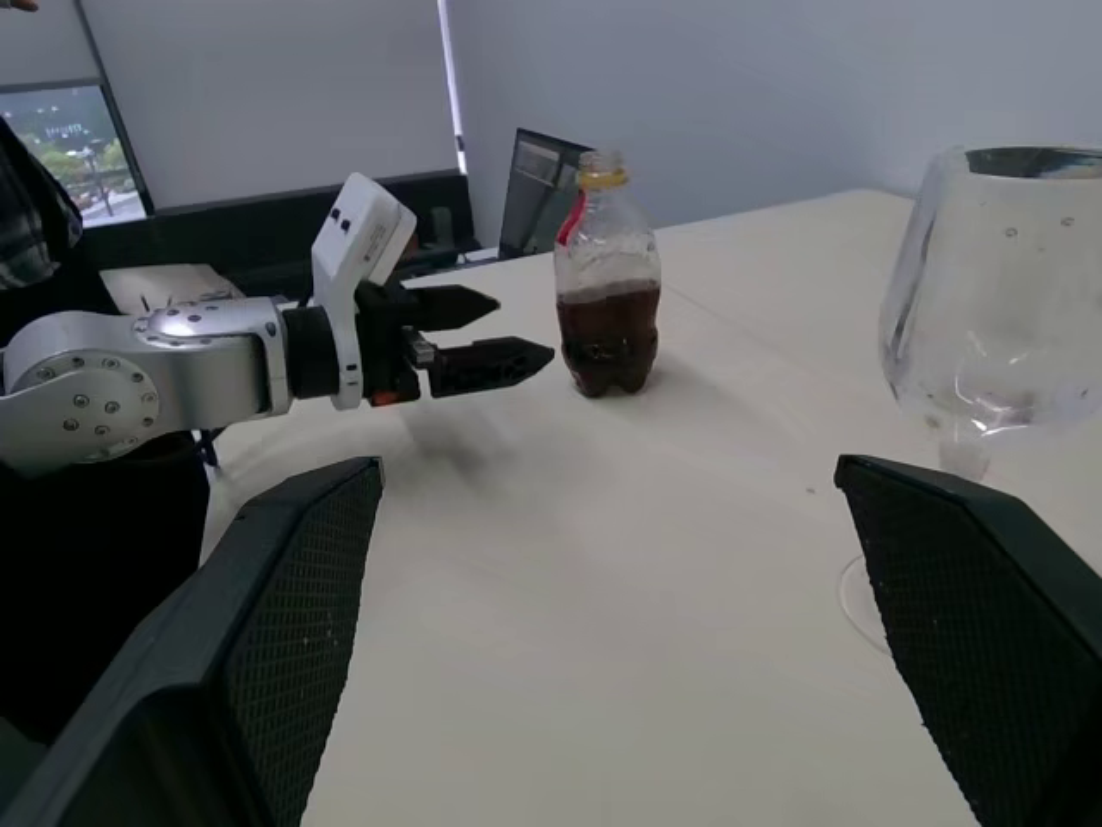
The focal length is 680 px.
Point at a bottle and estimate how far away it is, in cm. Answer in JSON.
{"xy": [606, 250], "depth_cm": 40.2}
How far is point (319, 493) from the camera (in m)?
0.08
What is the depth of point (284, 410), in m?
0.35
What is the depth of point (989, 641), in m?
0.07
